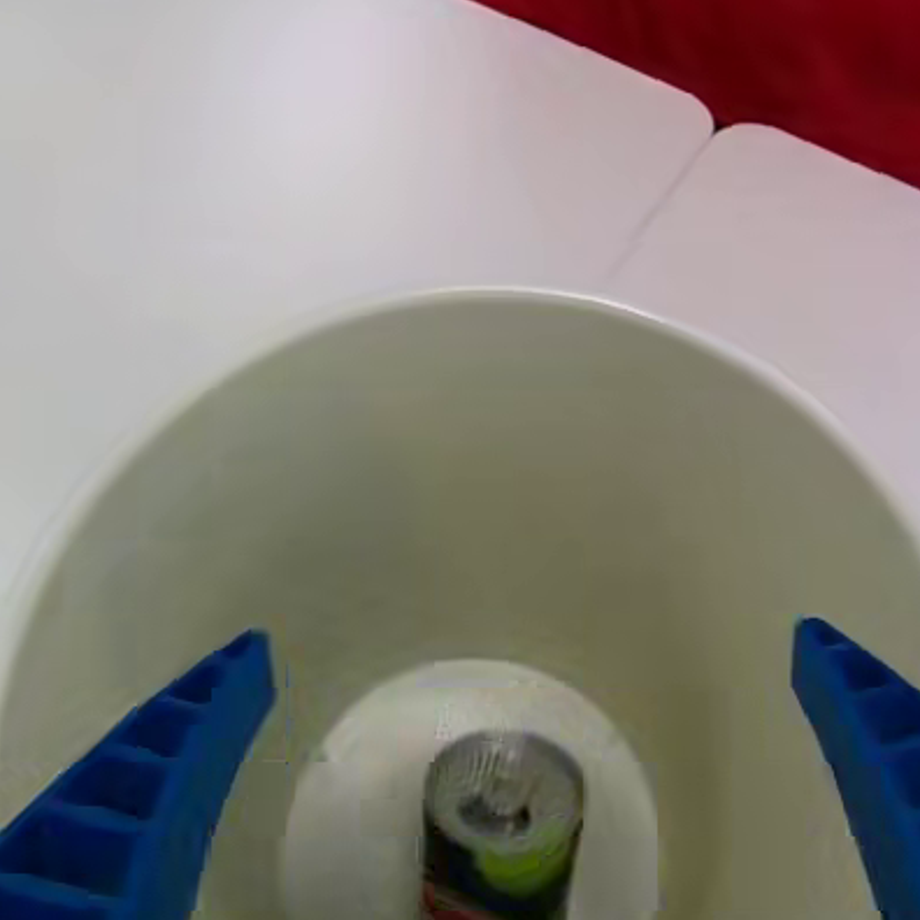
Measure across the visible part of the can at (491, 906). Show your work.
True size ≈ 4.7 cm
Opposite edges: (421, 902), (565, 912)
Size in the image = √((565 − 421)² + (912 − 902)²) = 144 px
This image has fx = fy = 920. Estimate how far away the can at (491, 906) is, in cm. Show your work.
Depth = focal length × true size / size in the image = 920 × 4.7 / 144 = 30.0 cm
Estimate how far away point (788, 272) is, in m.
0.57
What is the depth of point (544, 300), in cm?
24.5
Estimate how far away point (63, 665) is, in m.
0.20
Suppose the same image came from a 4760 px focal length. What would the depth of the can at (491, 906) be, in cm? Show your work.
Depth = focal length × true size / size in the image = 4760 × 4.7 / 144 = 155.4 cm
